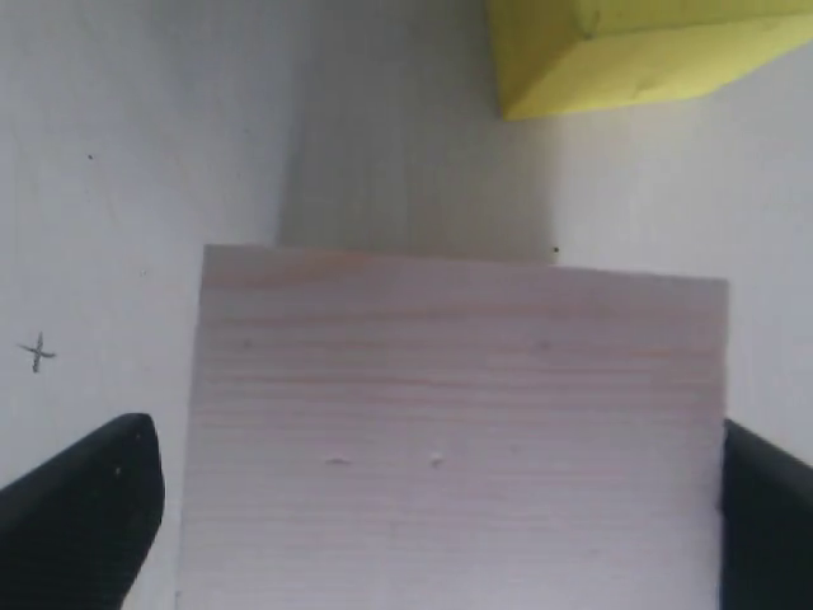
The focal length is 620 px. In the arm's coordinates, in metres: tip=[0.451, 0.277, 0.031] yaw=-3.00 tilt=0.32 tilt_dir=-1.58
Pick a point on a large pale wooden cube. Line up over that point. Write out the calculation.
Large pale wooden cube: at (457, 383)
Going straight down, the gripper lands at: (413, 455)
Error right in the image ≈ 0.005 m
Error up in the image ≈ 0.020 m
Image right, in the arm's axes = (cos(yaw), sin(yaw)) = (cos(-3.00), sin(-3.00)) = (-0.990, -0.141)
Image up, in the arm's axes = (-sin(yaw), cos(yaw)) = (0.141, -0.990)
Move = error right × image right + error up × image up = 0.005 × (-0.990, -0.141) + 0.020 × (0.141, -0.990) = (-0.002, -0.021) m
Goal = tip + move = (0.451, 0.277) + (-0.002, -0.021) = (0.449, 0.256) m
Length of the move = √((-0.002)² + (-0.021)²) = 0.021 m
Lined up before moving (within 0.02 m)? 0.021 ≥ 0.02, so no
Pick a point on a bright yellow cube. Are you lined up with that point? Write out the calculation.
Bright yellow cube: at (635, 52)
Going straight down, the gripper lands at: (413, 455)
Error right in the image ≈ 0.045 m
Error up in the image ≈ 0.081 m
Image right, in the arm's axes = (cos(yaw), sin(yaw)) = (cos(-3.00), sin(-3.00)) = (-0.990, -0.141)
Image up, in the arm's axes = (-sin(yaw), cos(yaw)) = (0.141, -0.990)
Move = error right × image right + error up × image up = 0.045 × (-0.990, -0.141) + 0.081 × (0.141, -0.990) = (-0.033, -0.087) m
Goal = tip + move = (0.451, 0.277) + (-0.033, -0.087) = (0.418, 0.190) m
Length of the move = √((-0.033)² + (-0.087)²) = 0.093 m
Lined up (within 0.02 m)? 0.093 ≥ 0.02, so no
